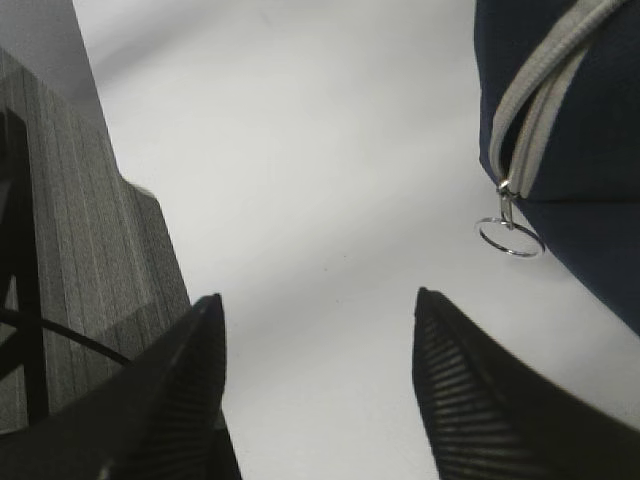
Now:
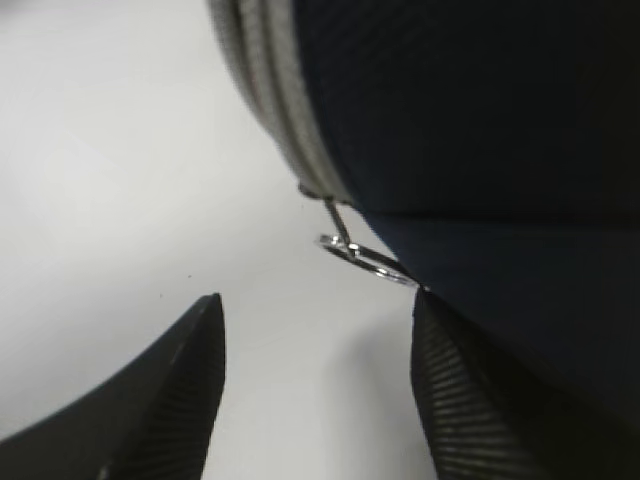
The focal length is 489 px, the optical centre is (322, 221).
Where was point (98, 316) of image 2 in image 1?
[282, 283]
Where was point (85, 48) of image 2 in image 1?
[223, 90]
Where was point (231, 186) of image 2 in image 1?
[366, 192]
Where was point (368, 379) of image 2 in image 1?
[489, 314]
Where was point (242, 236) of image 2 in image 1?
[381, 226]
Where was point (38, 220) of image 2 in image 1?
[217, 220]
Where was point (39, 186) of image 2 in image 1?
[211, 196]
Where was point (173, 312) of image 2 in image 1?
[339, 278]
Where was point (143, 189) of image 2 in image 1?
[297, 196]
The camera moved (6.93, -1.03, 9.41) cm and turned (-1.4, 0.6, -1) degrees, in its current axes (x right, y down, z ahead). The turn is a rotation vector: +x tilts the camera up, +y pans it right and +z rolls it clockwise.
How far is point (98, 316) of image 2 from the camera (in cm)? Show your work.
In image 1: (282, 283)
Lens distortion: small
Without the rotation = (282, 283) rotated by (1.4, -0.6, 1) degrees = (276, 270)
Disparity in x = 276 - 98 = 178 px
Pixels from centre = 276 - 322 = -46 px
Depth = (focal length * move right - pixels from centre * move ahead) / disparity = (489 * 6.93 - (-46) * 9.41) / 178 = (3388.77 - (-432.86)) / 178 = 3821.63 / 178 = 21.5 cm
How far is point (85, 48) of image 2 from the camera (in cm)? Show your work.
In image 1: (223, 90)
Lens distortion: small
Without the rotation = (223, 90) rotated by (1.4, -0.6, 1) degrees = (219, 75)
Disparity in x = 219 - 85 = 134 px
Pixels from centre = 219 - 322 = -103 px
Depth = (focal length * move right - pixels from centre * move ahead) / disparity = (489 * 6.93 - (-103) * 9.41) / 134 = (3388.77 - (-969.23)) / 134 = 4358 / 134 = 32.5 cm
